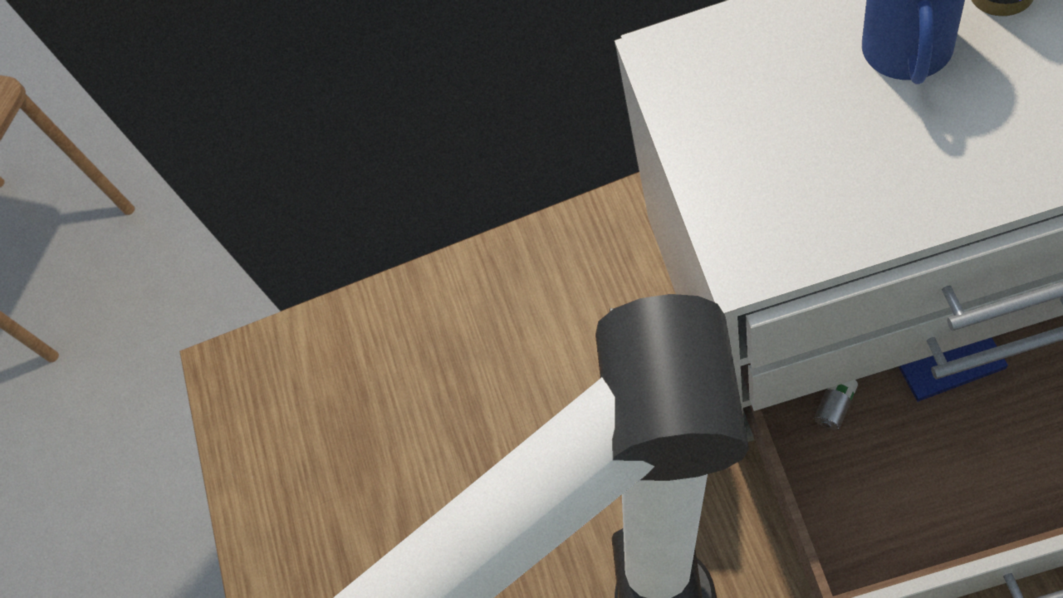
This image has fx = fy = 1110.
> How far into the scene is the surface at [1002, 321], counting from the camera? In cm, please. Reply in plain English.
The camera is separated from the surface at [1002, 321] by 97 centimetres.
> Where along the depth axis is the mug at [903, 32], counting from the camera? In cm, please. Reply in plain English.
From the look of it, the mug at [903, 32] is 86 centimetres from the camera.
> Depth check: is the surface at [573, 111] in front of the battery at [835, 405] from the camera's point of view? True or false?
False
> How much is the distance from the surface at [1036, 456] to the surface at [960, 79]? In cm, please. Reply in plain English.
The segment joining the surface at [1036, 456] and the surface at [960, 79] has a length of 37 centimetres.
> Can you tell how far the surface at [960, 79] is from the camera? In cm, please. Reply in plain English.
The surface at [960, 79] lies at roughly 90 centimetres from the camera.
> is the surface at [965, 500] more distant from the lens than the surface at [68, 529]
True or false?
False
